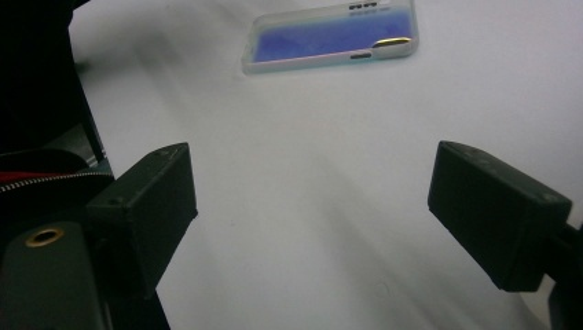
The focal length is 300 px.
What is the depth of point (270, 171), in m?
0.200
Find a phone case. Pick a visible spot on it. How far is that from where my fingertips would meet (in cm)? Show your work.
Where the fingertips would meet: pixel (314, 182), depth ≈ 11.2 cm
Phone case: pixel (363, 30), depth ≈ 25.9 cm
Ahead = object depth - fingertip depth = 25.9 - 11.2 = 14.7 cm
Right of the fingertips ≈ 5.4 cm
Down from the fingertips ≈ -12.3 cm
Distance = sqrt(ahead^2 + right^2 + down^2) = sqrt(14.7^2 + 5.4^2 + (-12.3)^2) = 19.9 cm
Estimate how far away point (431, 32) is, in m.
0.238
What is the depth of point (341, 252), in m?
0.159
